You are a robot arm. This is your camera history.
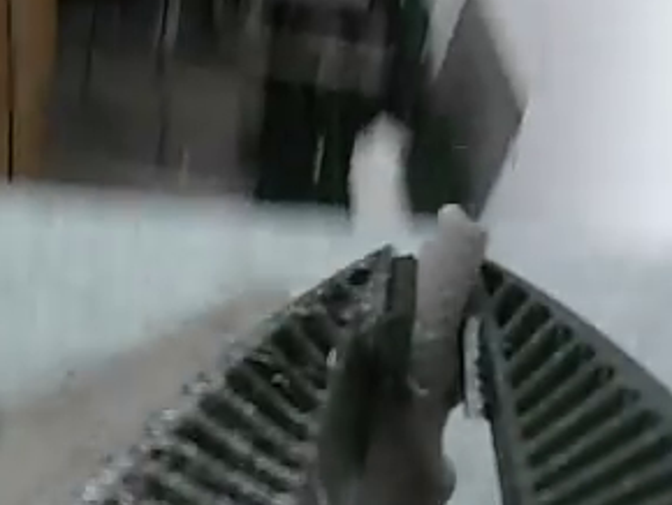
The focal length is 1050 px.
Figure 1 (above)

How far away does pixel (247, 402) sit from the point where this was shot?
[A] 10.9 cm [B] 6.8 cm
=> A
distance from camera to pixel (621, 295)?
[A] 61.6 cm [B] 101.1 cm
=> A
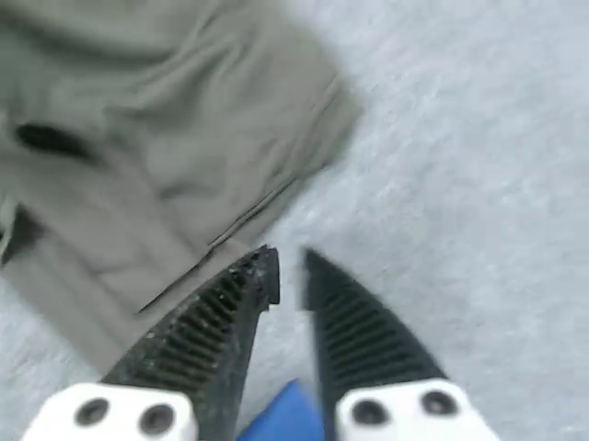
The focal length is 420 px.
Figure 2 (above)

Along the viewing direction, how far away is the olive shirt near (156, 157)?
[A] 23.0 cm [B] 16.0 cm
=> A
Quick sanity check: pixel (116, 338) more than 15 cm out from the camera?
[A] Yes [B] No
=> A
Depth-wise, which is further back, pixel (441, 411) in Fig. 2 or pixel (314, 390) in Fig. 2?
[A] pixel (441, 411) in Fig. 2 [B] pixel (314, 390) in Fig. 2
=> B
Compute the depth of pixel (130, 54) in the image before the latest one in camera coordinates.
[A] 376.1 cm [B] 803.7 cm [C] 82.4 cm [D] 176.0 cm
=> D
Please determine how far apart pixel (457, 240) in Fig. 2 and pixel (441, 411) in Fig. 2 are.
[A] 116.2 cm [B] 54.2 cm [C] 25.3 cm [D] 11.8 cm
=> C
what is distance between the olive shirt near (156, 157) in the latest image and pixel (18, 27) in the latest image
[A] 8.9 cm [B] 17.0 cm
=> A
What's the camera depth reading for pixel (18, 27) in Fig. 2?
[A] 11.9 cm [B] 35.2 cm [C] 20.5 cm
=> C
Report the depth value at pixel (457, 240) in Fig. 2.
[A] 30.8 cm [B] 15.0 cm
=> A
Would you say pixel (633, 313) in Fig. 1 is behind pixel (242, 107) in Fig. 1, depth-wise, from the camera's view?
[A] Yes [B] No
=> B
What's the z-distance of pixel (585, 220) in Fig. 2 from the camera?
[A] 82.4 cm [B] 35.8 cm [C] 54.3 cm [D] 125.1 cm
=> B
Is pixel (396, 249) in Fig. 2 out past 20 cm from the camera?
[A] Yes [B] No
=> A
